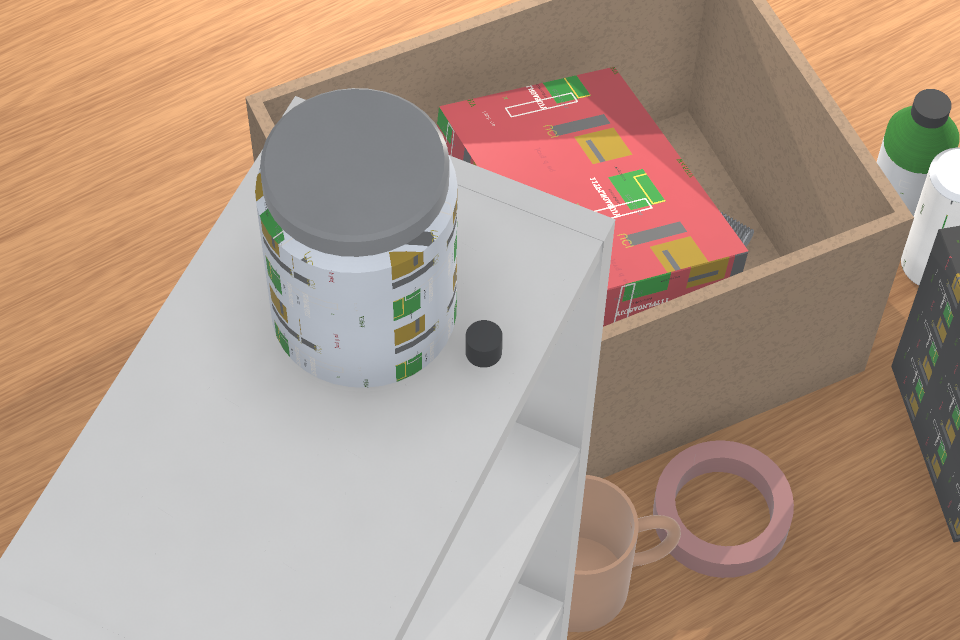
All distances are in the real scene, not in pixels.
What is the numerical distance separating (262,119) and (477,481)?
68.8 centimetres

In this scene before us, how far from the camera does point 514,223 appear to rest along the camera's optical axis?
103.8 centimetres

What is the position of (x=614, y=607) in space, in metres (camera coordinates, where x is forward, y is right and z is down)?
(1.610, 0.100, 0.215)

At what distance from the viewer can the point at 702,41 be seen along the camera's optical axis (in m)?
1.79

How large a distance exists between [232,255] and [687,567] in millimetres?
718

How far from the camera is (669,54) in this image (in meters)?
1.79

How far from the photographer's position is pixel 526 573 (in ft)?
4.53

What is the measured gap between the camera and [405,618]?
0.93 meters

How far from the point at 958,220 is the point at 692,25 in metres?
0.27

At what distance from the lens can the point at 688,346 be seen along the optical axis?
1.57 metres

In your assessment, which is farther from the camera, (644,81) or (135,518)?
(644,81)

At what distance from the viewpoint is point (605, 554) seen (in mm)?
1653

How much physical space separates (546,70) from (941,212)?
0.33m

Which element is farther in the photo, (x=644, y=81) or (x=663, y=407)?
(x=644, y=81)

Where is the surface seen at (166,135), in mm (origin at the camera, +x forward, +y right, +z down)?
(1860, -270, -159)

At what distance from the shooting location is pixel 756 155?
176.7cm

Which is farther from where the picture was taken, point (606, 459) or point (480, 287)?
point (606, 459)
